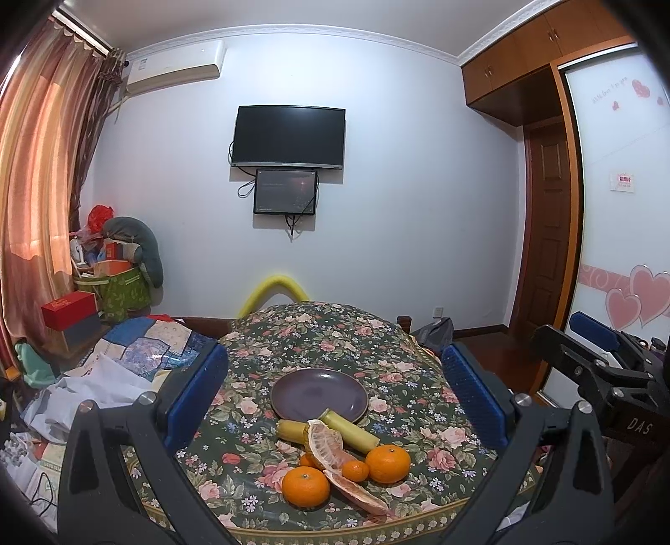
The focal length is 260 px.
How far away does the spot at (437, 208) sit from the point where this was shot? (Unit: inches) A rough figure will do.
Close to 71 in.

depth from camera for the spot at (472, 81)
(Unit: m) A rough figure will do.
Roughly 1.48 m.

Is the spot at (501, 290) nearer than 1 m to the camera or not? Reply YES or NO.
NO

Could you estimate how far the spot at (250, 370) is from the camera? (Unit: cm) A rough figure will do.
58 cm, roughly.

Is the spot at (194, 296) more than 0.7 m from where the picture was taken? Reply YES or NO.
YES

